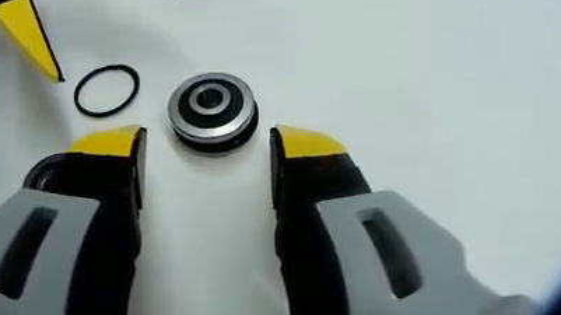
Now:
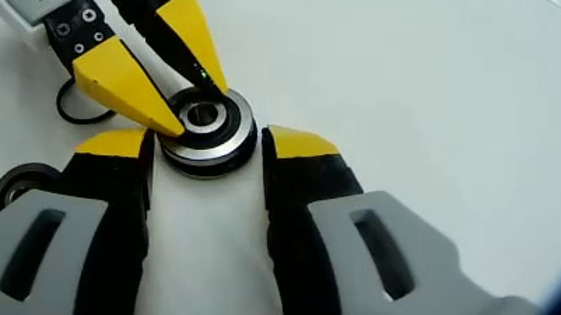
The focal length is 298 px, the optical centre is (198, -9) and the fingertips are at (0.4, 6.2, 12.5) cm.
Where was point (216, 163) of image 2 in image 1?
[222, 140]
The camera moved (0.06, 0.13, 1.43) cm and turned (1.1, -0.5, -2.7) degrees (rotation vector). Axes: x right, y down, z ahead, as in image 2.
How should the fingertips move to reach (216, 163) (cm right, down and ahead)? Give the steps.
Same point in image 1: (222, 140)
Lens distortion: too large to triangulate
Estimated depth ≈ 10.1 cm
Right of the camera ≈ 0.7 cm
Down from the camera ≈ 6.6 cm
From the fingertips = (right, down, depth) − fingertips = (0.7, 6.6, 10.1) − (0.4, 6.2, 12.5) = (0.3, 0.4, -2.4) cm
Would the fingertips close on that exact spot? yes
